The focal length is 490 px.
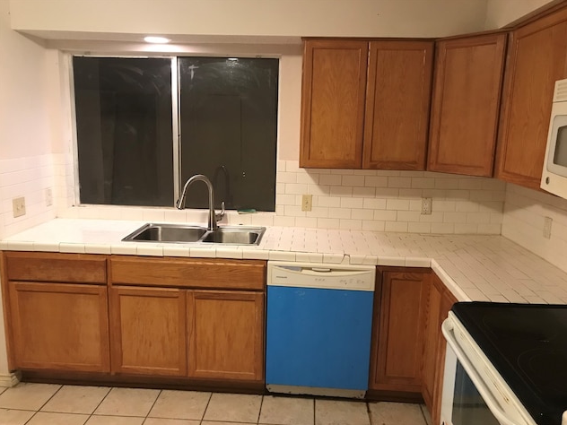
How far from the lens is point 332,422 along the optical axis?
2649 millimetres

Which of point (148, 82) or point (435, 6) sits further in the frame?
point (148, 82)

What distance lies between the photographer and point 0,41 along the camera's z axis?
2680mm

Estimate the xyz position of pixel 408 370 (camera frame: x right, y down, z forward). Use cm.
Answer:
(70, 89, 275)

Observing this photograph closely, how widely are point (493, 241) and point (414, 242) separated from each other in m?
0.50

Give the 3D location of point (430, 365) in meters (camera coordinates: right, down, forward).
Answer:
(0.78, 0.81, 2.60)

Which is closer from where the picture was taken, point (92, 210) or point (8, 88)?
point (8, 88)

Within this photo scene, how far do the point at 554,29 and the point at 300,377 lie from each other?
83.5 inches

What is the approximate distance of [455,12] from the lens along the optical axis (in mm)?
2668

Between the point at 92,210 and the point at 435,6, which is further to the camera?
the point at 92,210

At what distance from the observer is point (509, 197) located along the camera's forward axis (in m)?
3.06

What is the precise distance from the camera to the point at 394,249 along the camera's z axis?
9.04ft

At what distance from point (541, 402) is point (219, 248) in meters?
1.79

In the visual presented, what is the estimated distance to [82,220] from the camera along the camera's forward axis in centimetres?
330

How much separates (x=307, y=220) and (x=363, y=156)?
628 mm

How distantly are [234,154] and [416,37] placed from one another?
52.9 inches

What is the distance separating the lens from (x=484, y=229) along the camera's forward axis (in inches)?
124

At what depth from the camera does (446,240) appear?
2.99 metres

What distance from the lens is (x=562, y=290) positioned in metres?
2.13

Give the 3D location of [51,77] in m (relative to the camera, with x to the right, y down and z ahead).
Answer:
(-1.50, -0.88, 3.18)

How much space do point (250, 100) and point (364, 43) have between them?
2.79ft
